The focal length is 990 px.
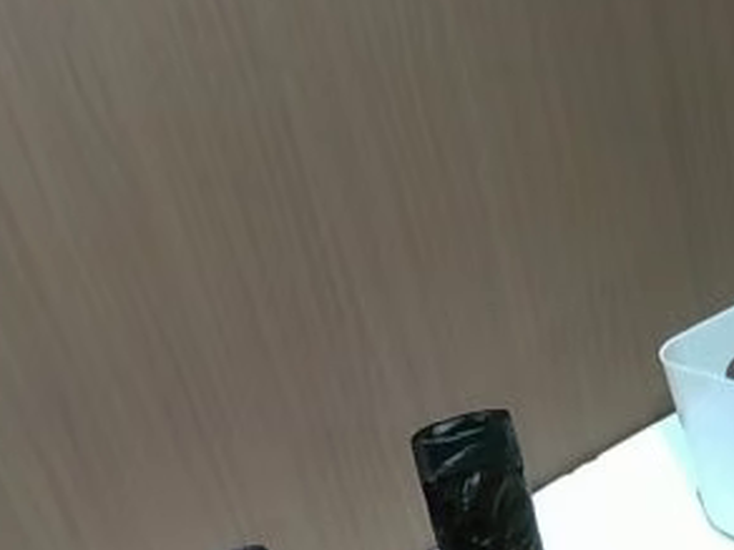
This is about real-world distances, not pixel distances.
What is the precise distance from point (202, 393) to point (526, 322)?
0.233 meters

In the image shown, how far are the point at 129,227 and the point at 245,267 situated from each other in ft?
0.236

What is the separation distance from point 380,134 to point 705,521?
0.311 meters

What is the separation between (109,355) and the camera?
542 millimetres

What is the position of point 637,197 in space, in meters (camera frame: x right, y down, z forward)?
(0.189, -0.053, 0.713)

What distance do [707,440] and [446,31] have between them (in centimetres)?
28.9

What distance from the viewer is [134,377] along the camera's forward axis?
55.0 centimetres

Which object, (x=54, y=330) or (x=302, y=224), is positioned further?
(x=302, y=224)

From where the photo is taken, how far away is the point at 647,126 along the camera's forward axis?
27.94 inches

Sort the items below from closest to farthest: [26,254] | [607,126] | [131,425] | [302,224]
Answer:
[26,254], [131,425], [302,224], [607,126]

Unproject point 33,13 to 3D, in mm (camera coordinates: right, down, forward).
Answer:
(-170, -132, 511)

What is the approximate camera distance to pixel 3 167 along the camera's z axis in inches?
20.05

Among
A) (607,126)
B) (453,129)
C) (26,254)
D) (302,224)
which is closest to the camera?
(26,254)

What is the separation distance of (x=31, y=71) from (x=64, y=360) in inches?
5.96

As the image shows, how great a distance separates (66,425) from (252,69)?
225 millimetres

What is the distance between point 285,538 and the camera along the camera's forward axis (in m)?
0.606

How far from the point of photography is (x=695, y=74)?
2.380ft

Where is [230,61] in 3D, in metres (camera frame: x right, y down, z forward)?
(-0.077, -0.118, 0.563)

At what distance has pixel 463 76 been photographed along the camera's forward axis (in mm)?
635

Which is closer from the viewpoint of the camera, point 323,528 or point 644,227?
point 323,528

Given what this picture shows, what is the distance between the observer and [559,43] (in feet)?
2.188

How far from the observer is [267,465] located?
23.44 inches

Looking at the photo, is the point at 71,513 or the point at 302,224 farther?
the point at 302,224
